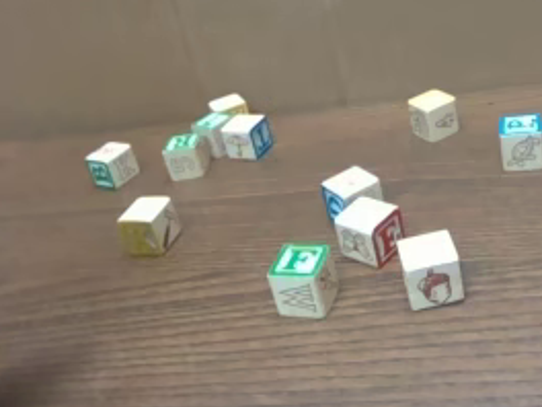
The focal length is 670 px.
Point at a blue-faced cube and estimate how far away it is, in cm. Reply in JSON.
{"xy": [518, 126], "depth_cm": 47.9}
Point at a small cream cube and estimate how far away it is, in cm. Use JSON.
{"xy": [432, 107], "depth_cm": 54.1}
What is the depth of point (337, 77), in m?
0.651
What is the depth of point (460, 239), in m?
0.427
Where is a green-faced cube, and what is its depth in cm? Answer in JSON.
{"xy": [111, 161], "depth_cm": 58.2}
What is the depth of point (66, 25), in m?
0.695
